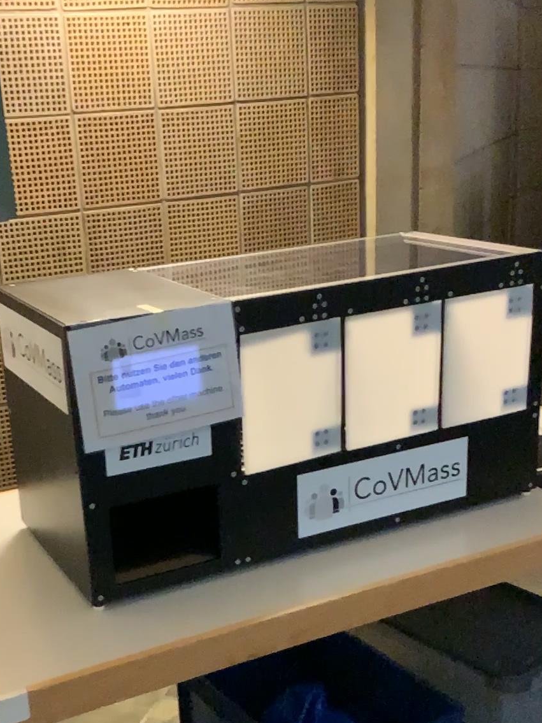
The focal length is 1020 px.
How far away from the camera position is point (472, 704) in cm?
226

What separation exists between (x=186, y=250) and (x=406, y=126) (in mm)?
867

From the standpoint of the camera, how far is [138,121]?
9.42 ft

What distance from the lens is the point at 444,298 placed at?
2.00m

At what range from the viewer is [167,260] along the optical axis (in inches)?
118

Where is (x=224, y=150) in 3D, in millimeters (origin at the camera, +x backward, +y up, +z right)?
(-3030, 617, -138)

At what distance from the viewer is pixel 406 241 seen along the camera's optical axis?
2349 millimetres

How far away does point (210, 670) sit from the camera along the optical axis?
1.88 metres

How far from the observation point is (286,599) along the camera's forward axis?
70.6 inches

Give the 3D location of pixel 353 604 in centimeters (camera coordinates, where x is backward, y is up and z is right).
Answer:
(-184, -44, 15)

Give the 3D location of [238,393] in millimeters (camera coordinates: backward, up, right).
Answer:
(-1807, -57, -57)

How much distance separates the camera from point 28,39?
263 centimetres

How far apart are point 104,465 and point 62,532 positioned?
0.22m

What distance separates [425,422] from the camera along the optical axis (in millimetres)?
2039

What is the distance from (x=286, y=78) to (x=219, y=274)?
133cm
